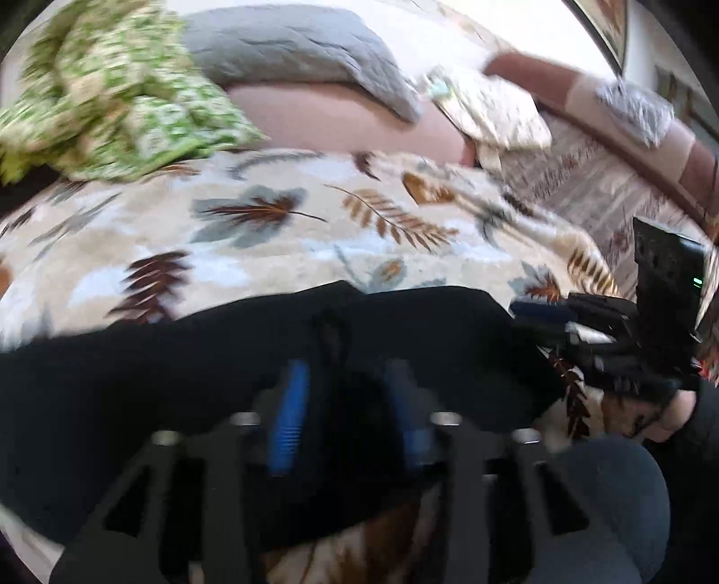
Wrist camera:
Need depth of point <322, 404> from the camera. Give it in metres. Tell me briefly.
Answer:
The camera is separated from point <322, 404> by 0.135 m.
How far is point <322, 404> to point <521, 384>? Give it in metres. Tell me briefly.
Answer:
The direct distance between point <322, 404> and point <521, 384> works out to 0.142 m.
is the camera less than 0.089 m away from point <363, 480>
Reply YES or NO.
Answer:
NO
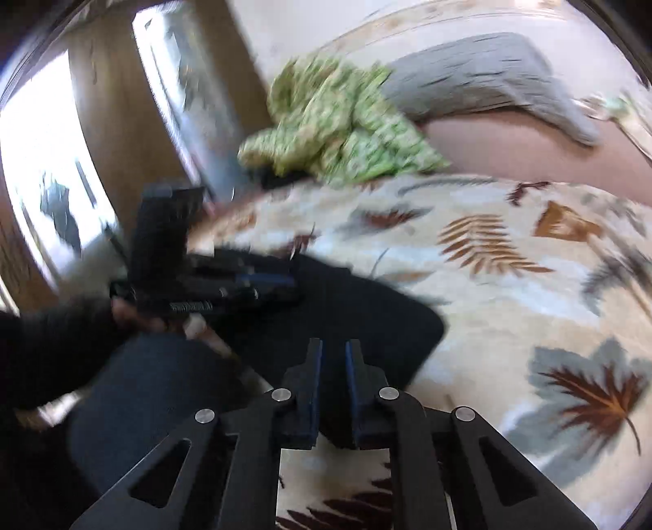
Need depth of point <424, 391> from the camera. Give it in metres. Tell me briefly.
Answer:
The camera is separated from point <424, 391> by 0.166 m.
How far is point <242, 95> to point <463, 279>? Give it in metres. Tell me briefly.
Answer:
The direct distance between point <242, 95> and point <463, 279> works out to 1.394 m.
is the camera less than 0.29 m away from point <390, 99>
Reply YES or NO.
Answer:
NO
